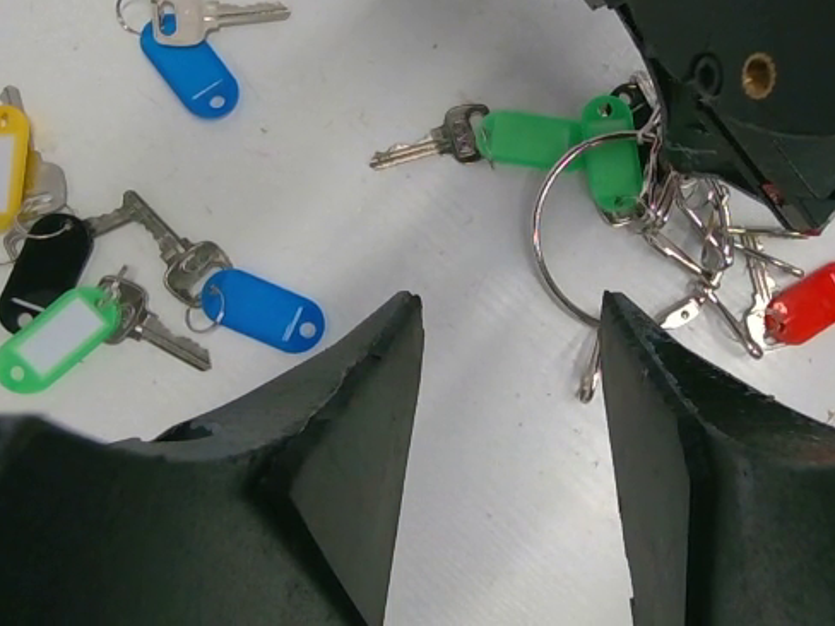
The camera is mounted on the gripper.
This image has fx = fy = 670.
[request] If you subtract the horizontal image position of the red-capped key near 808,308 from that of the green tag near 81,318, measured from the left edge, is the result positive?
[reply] no
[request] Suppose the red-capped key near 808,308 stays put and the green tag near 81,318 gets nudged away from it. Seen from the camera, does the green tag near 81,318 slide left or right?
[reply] left
